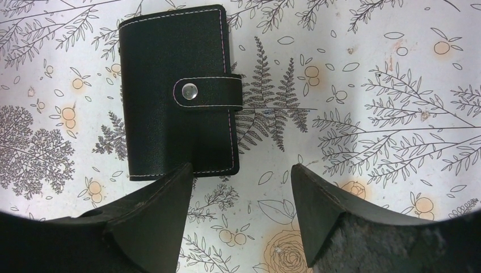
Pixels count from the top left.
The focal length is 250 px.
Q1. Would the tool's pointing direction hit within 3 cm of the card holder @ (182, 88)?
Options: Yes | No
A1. No

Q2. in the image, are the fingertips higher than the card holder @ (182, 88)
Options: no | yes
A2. no

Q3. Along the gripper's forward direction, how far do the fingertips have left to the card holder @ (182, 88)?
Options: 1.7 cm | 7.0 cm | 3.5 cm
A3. 3.5 cm

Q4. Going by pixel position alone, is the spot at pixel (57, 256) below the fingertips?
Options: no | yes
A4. yes

